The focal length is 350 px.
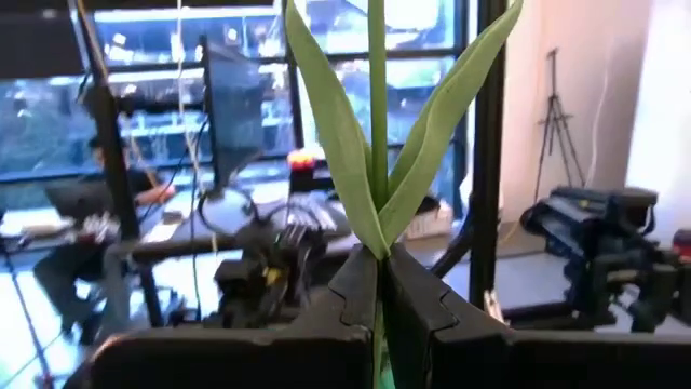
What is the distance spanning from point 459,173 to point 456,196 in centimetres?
23.9

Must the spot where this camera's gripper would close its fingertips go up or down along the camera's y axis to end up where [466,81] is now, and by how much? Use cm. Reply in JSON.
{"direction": "up", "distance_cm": 5.4}

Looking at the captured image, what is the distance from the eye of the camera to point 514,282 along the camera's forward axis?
2.48 metres

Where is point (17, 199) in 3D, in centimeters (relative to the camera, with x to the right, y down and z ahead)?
(-261.8, 1.0, 274.1)

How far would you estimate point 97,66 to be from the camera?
268.7 centimetres

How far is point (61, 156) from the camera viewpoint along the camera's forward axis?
283.4 cm

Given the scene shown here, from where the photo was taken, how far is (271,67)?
3000 millimetres

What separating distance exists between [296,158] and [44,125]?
83.55 inches

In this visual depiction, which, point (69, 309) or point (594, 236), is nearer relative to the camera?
point (594, 236)

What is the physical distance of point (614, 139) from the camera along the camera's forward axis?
307.1 cm

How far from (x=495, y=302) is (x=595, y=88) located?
3.28 m

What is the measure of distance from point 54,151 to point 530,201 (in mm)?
4155

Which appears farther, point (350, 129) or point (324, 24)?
point (324, 24)

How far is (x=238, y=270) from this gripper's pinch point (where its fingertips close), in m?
0.38

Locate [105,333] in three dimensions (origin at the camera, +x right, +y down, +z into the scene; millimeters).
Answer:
(-1437, 799, 2045)

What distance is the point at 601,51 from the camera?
295.4cm

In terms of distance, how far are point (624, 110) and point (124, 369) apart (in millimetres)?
3920

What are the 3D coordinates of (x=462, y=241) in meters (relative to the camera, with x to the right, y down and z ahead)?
(0.197, 0.075, 0.604)

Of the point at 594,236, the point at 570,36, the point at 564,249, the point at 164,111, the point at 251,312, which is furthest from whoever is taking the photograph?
the point at 570,36

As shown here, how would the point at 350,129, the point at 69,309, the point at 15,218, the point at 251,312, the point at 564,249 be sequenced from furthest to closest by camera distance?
the point at 69,309
the point at 15,218
the point at 564,249
the point at 251,312
the point at 350,129

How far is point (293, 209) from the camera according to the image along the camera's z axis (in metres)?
1.17

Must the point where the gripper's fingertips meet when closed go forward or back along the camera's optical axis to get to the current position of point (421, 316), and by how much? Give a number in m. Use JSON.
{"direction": "back", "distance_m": 0.045}

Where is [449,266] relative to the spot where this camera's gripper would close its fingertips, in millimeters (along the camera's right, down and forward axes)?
(167, 100, 502)

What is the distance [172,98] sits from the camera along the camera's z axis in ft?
3.52

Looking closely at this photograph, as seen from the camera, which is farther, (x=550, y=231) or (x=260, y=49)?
(x=260, y=49)

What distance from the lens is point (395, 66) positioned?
3239 mm

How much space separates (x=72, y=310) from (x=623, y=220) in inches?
109.05
